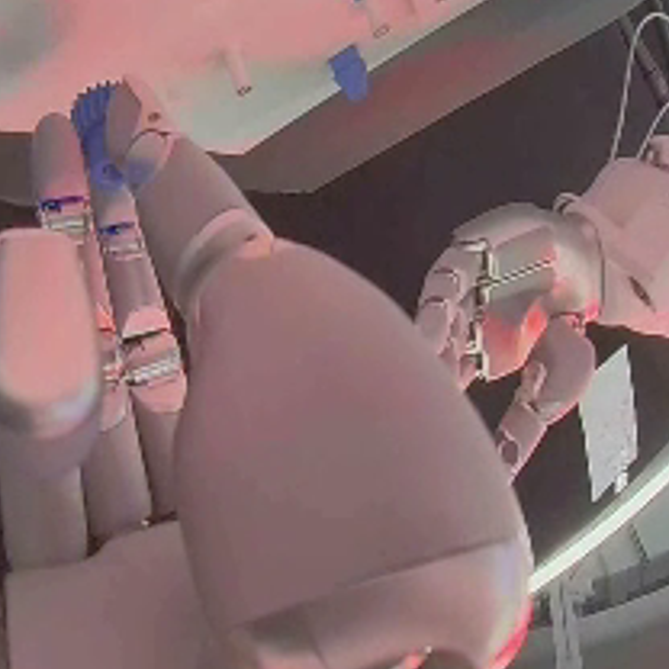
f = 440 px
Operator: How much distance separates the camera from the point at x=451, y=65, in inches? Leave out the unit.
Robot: 16.2
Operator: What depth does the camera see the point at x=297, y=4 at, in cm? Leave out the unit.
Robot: 17.2
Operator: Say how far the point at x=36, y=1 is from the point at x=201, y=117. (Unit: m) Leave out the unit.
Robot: 0.151
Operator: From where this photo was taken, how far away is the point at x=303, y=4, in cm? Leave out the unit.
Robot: 17.5
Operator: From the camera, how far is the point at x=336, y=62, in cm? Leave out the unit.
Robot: 25.4
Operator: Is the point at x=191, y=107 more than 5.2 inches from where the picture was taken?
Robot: yes
